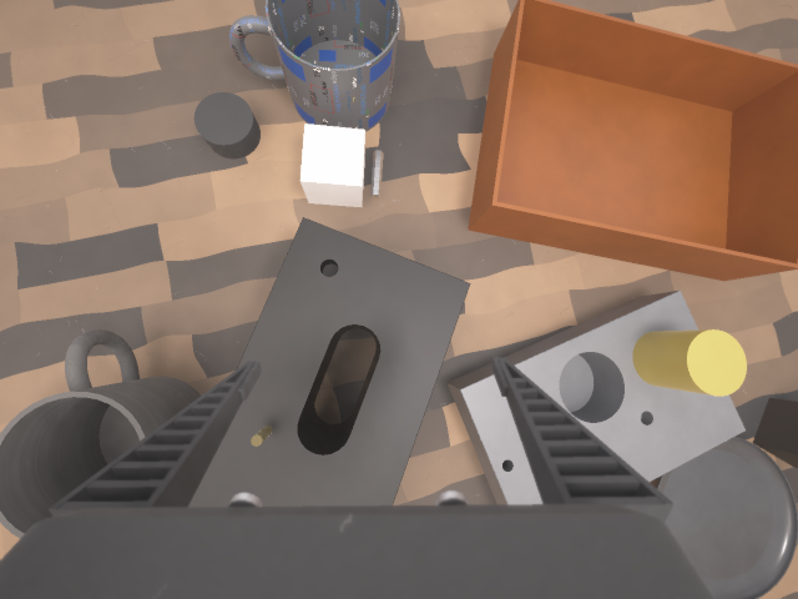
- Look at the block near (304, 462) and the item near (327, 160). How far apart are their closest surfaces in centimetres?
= 4
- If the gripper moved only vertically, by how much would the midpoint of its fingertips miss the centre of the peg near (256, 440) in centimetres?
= 7
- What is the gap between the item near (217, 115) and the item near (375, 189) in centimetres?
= 10
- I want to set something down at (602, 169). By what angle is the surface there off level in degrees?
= 0
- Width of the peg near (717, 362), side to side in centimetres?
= 4
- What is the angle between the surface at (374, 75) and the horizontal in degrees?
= 90
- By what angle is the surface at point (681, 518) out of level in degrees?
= 0
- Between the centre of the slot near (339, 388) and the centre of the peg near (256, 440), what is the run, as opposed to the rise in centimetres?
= 5
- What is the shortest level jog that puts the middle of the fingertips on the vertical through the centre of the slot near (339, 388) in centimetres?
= 3
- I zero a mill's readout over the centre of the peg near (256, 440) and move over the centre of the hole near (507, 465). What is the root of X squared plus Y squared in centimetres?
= 16
